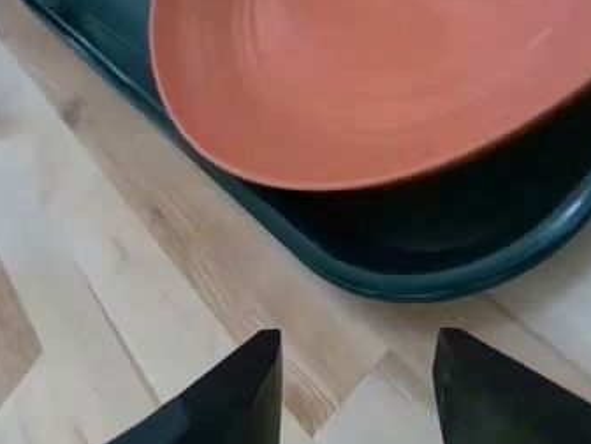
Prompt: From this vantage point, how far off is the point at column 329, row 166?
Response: 20.3cm

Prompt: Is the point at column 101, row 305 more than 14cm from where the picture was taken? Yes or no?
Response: yes

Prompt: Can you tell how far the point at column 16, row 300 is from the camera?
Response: 32.7cm

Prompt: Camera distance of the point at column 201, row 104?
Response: 25.6cm

